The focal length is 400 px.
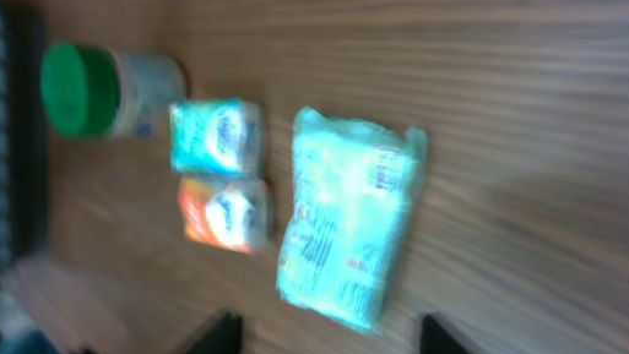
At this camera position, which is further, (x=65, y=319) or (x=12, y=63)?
(x=65, y=319)

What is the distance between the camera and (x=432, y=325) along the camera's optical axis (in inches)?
3.43

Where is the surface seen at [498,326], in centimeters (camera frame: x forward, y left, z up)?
(20.7, -10.0, -8.1)

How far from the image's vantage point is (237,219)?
0.27m

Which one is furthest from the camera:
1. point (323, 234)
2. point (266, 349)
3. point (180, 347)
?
point (180, 347)

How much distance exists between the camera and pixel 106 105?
288mm

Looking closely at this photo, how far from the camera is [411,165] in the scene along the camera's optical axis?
20.9 centimetres

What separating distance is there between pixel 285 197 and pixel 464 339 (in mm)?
150

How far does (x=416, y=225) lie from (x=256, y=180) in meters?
0.12

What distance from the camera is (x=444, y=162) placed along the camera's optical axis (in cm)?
21.7

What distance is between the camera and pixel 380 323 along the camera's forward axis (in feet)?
0.83

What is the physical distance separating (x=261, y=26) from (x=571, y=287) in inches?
9.89

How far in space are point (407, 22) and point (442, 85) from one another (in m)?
0.04

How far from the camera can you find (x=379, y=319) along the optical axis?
9.92 inches

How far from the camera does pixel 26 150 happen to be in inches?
19.90

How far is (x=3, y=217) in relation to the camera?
501mm

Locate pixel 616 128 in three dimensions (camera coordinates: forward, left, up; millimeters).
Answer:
(168, -134, 22)

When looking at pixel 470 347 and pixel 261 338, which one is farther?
pixel 261 338

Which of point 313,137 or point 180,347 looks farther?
point 180,347

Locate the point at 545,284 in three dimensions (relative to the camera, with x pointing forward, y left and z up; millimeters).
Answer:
(191, -116, -54)

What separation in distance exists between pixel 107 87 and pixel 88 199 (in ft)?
0.78

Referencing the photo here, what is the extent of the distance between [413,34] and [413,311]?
162 millimetres

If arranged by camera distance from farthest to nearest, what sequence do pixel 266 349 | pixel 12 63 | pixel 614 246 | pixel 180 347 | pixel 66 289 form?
pixel 66 289, pixel 12 63, pixel 180 347, pixel 266 349, pixel 614 246
